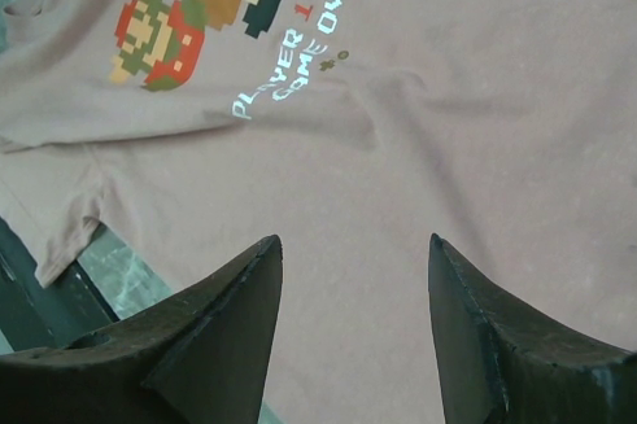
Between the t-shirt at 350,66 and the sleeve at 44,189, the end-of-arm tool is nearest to the t-shirt.
